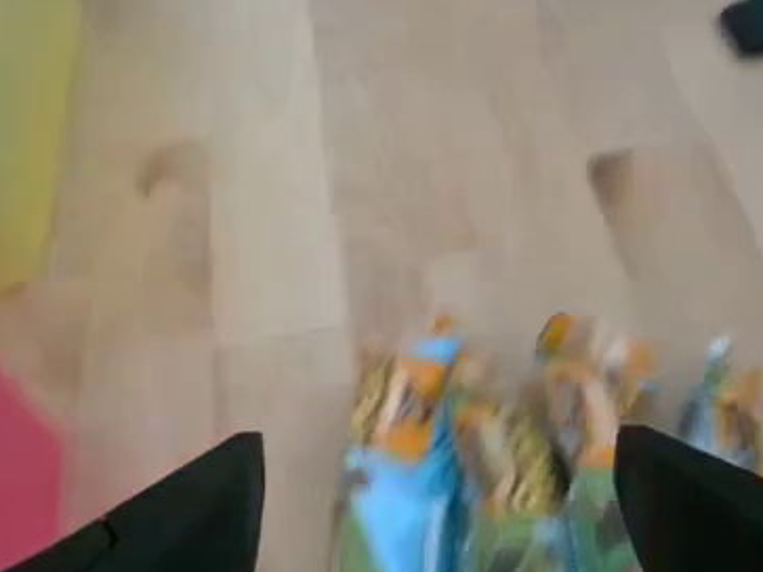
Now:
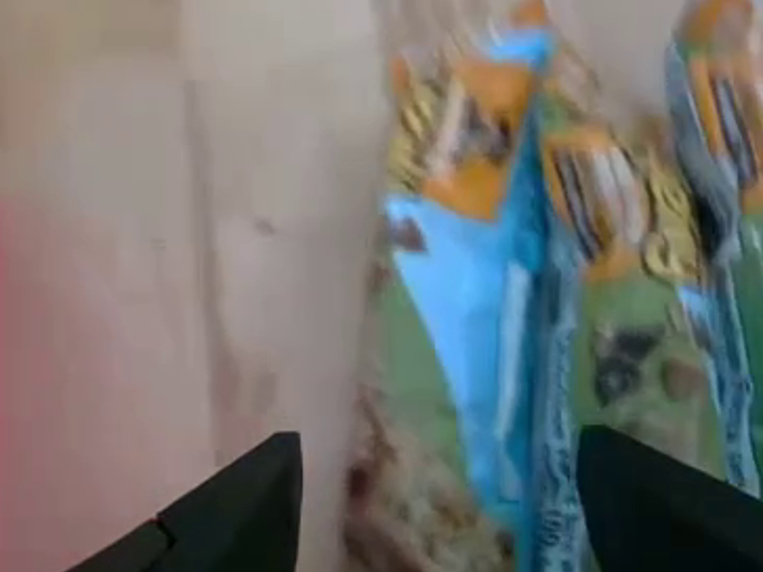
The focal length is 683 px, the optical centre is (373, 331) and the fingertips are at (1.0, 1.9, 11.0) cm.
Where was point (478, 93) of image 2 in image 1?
[412, 377]
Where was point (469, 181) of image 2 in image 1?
[404, 439]
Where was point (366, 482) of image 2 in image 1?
out of view
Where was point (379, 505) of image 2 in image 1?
out of view
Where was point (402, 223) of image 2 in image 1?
[355, 471]
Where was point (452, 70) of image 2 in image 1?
[395, 360]
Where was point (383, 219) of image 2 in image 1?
[343, 466]
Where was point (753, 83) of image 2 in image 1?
[582, 381]
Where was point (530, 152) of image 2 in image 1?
[445, 420]
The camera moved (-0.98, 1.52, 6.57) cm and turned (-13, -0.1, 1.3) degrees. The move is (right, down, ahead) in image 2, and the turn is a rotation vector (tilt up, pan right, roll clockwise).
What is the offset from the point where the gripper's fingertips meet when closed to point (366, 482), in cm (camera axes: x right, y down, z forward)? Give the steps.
Match in image 1: out of view, so can't triangulate
Depth by eye: about 11.4 cm
Right of the camera = (x - centre x) * depth / focal length = (366 - 373) * 11.4 / 683 = -0.1 cm
Down from the camera = (y - centre y) * depth / focal length = (482 - 331) * 11.4 / 683 = 2.5 cm
Offset = (right, down, depth) - fingertips = (-0.1, 2.5, 11.4) - (1.0, 1.9, 11.0) = (-1.1, 0.6, 0.4) cm
Between the fingers? yes
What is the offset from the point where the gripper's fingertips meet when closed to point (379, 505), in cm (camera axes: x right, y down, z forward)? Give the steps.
Match in image 1: out of view, so can't triangulate
Depth by eye: about 11.2 cm
Right of the camera = (x - centre x) * depth / focal length = (379 - 373) * 11.2 / 683 = 0.1 cm
Down from the camera = (y - centre y) * depth / focal length = (505 - 331) * 11.2 / 683 = 2.9 cm
Offset = (right, down, depth) - fingertips = (0.1, 2.9, 11.2) - (1.0, 1.9, 11.0) = (-0.9, 1.0, 0.2) cm
Between the fingers? yes
